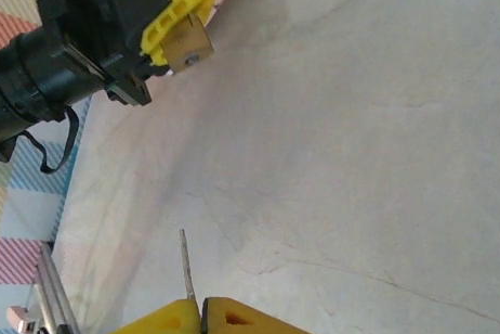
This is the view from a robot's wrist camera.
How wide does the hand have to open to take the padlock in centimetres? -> 3.0 centimetres
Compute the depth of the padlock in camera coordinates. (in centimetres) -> 26.5 centimetres
